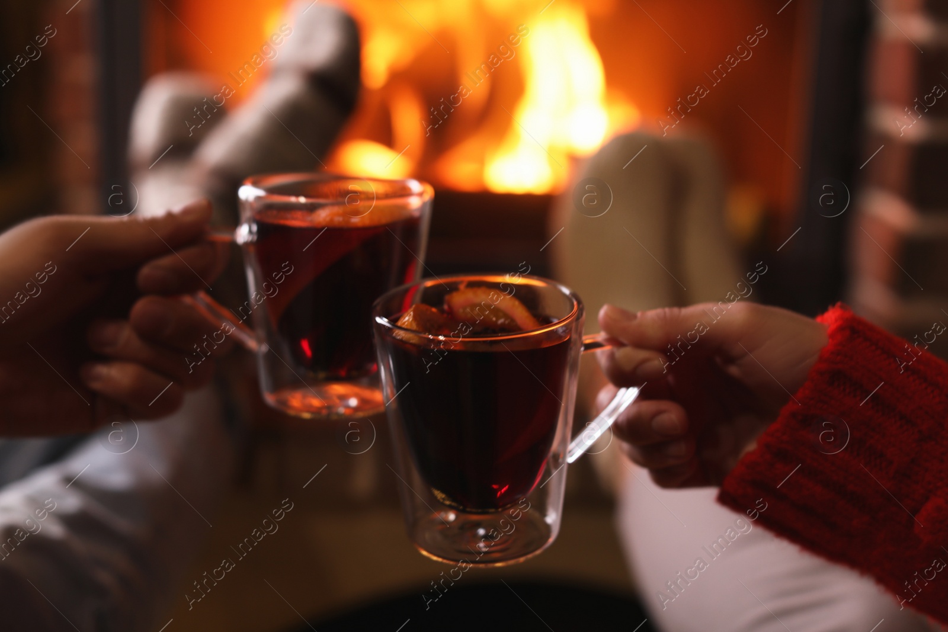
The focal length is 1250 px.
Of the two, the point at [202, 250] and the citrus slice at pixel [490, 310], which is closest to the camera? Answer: citrus slice at pixel [490, 310]
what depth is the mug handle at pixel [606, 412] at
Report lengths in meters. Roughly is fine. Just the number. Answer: 0.53
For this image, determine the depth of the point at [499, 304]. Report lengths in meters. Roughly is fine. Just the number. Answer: 0.50
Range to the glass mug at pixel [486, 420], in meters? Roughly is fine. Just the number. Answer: 0.49
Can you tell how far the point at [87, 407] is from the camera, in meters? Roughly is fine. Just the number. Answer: 0.66
